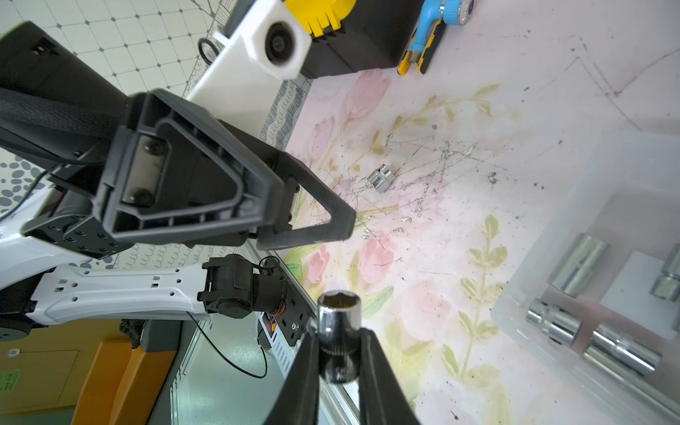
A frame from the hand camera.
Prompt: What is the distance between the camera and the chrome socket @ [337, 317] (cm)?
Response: approx. 8.2 cm

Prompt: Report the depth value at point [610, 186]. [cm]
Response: approx. 19.8 cm

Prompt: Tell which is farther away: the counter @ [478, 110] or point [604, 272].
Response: the counter @ [478, 110]

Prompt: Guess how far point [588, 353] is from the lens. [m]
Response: approx. 0.172 m

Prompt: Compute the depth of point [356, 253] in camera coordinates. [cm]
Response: approx. 37.9 cm

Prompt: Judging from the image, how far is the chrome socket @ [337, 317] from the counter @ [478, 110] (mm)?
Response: approx. 317 mm

